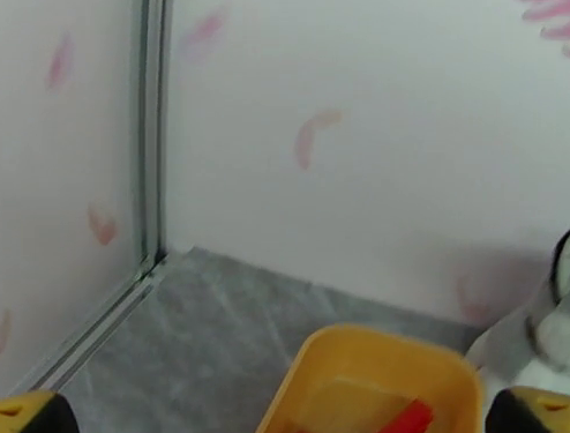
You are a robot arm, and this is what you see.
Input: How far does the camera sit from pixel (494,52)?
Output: 411 mm
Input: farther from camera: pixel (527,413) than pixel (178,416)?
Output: No
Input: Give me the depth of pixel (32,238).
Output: 426 mm
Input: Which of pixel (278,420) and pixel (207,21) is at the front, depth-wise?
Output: Pixel (278,420)
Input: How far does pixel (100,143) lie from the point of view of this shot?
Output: 495 mm
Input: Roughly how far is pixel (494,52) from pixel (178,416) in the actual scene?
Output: 442 mm
